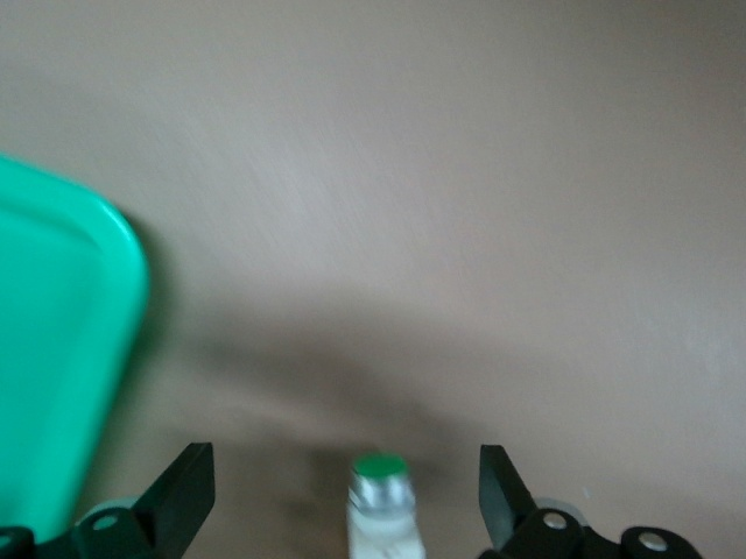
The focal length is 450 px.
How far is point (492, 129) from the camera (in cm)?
21.9
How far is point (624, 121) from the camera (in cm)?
22.6
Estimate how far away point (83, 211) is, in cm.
18.7
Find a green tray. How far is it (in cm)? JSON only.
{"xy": [74, 268], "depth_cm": 20.2}
